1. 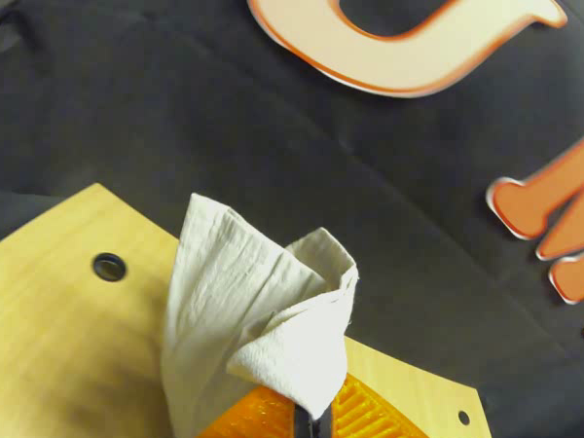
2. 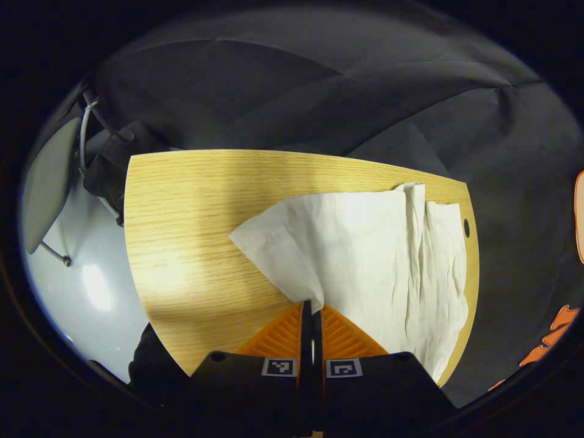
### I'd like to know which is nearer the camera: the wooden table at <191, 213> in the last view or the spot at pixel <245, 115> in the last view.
The closer one is the wooden table at <191, 213> in the last view.

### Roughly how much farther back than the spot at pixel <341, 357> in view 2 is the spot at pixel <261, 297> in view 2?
2.9 inches farther.

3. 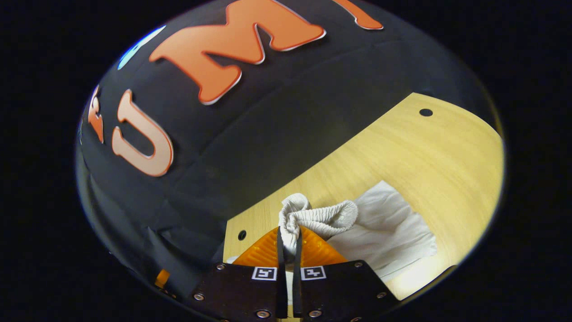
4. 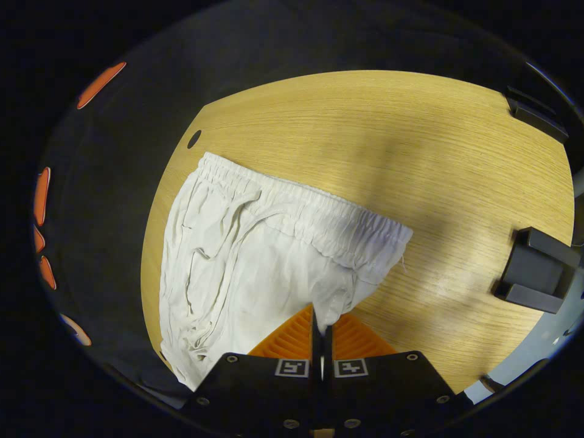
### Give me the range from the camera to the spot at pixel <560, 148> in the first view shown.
About 8.8 inches.

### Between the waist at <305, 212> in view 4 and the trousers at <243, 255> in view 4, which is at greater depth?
The trousers is further away.

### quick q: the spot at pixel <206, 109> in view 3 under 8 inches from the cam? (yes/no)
No.

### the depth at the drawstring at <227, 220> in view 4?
Looks like 8.4 inches.

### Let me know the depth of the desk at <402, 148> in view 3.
It's 13.2 inches away.

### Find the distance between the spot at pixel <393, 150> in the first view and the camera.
10.1 inches or so.

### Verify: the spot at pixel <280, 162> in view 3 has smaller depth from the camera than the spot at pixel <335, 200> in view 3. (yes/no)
No.

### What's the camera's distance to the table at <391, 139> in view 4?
5.6 inches or so.

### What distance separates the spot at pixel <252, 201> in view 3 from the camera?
I'd say 24.1 inches.

